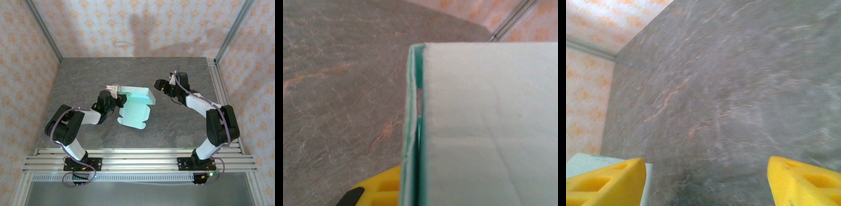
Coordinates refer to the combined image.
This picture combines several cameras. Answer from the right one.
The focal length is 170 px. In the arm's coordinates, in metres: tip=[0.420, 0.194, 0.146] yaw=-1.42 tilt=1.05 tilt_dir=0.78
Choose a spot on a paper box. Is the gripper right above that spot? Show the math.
Paper box: at (583, 160)
Going straight down, the gripper lands at: (790, 160)
Offset right in the image ≈ -0.198 m
Offset up in the image ≈ 0.000 m
Image right, in the arm's axes = (cos(yaw), sin(yaw)) = (cos(-1.42), sin(-1.42)) = (0.150, -0.989)
Image up, in the arm's axes = (-sin(yaw), cos(yaw)) = (0.989, 0.150)
Move = offset right × image right + offset up × image up = -0.198 × (0.150, -0.989) + 0.000 × (0.989, 0.150) = (-0.030, 0.196) m
New position = tip + move = (0.420, 0.194) + (-0.030, 0.196) = (0.390, 0.390) m
Distance to move = √((-0.030)² + 0.196²) = 0.198 m
Lined up (within 0.02 m)? 0.198 ≥ 0.02, so no
